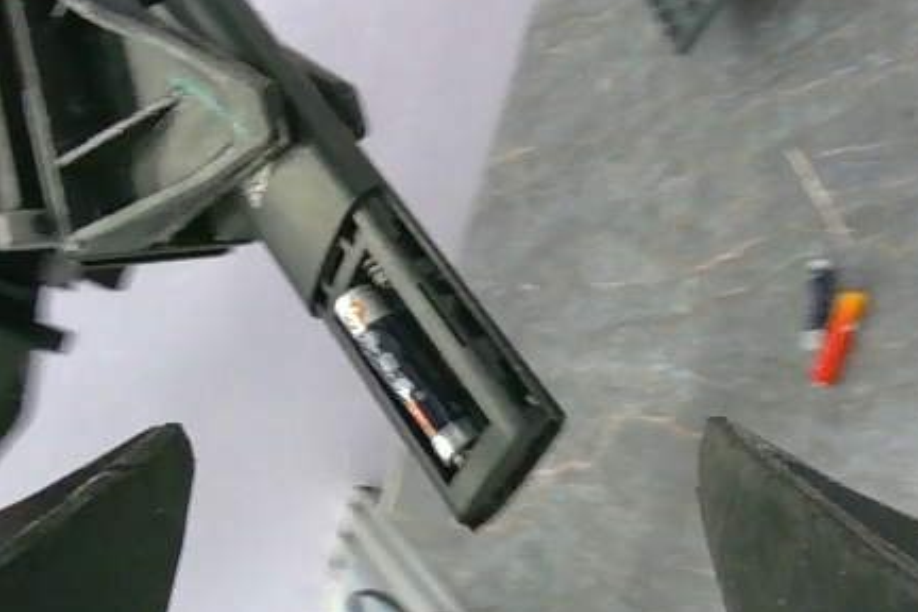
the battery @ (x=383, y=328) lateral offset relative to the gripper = 0.5 inches to the left
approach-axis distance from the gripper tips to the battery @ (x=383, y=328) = 1.5 inches
